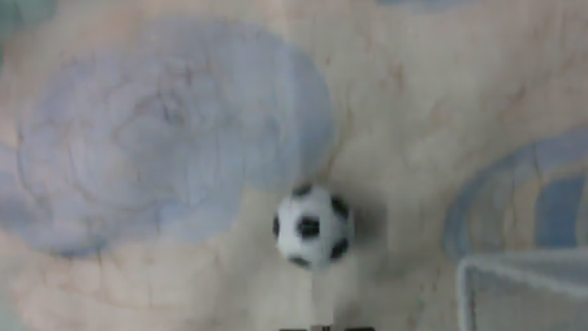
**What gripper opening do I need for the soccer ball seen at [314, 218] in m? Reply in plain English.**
It's about 0.038m across.

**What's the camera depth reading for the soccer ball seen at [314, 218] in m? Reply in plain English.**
Approximately 0.273m.

